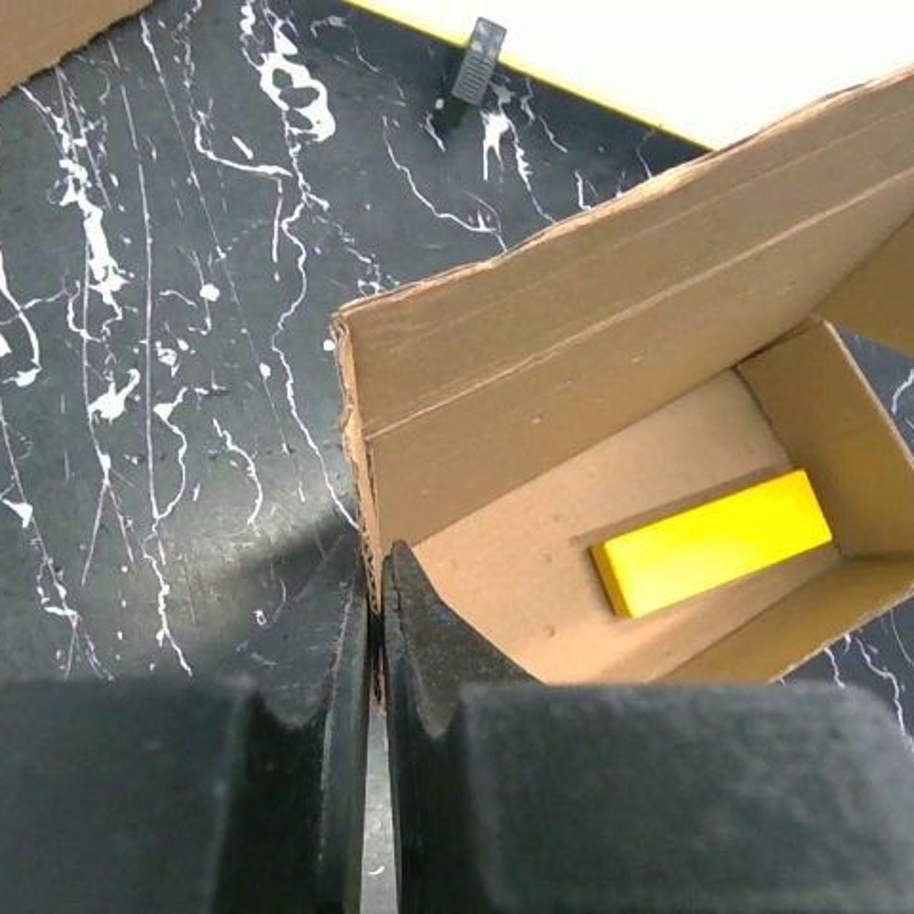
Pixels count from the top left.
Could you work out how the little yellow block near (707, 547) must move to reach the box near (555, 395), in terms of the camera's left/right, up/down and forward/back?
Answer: Left by 80 mm, up by 48 mm, back by 99 mm.
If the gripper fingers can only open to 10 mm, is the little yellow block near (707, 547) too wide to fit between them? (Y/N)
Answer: Y.
